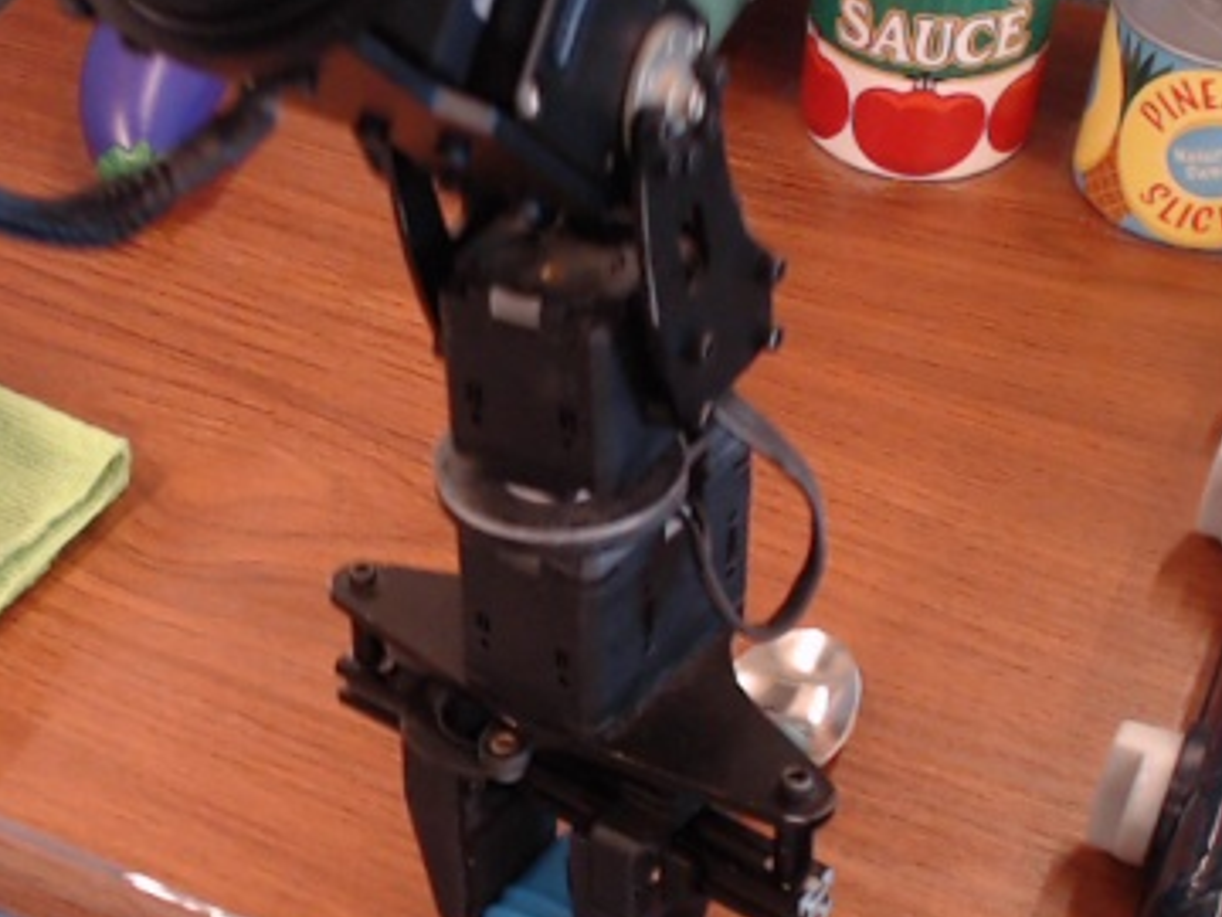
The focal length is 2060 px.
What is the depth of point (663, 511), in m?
0.310
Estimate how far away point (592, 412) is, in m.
0.296
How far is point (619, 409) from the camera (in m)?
0.299
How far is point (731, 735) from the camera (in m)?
0.332
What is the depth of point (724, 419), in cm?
32.8
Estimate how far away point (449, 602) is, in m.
0.362
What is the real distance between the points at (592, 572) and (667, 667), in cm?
3.7
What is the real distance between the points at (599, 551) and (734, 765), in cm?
4.5
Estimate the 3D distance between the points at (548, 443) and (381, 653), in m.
0.087
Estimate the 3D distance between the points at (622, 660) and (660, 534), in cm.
2.2
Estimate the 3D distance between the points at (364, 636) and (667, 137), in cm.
13.7
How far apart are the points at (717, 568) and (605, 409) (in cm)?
5.9
